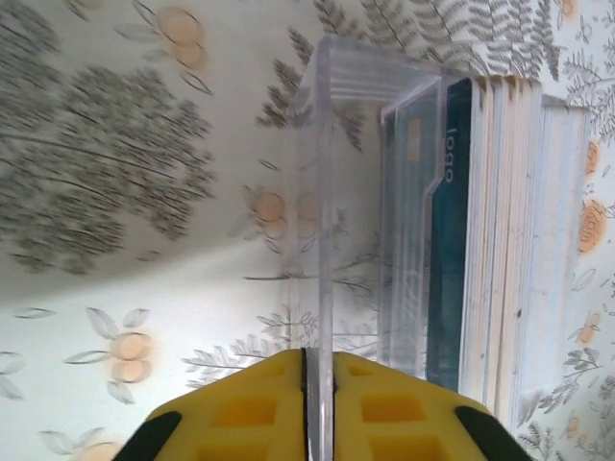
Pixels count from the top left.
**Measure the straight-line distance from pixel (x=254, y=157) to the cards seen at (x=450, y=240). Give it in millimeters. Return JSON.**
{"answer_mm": 67}

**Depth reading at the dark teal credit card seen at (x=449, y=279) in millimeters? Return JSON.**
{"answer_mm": 113}

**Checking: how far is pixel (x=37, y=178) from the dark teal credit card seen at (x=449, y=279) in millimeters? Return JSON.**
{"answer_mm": 119}

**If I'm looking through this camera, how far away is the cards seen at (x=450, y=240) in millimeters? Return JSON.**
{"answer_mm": 112}

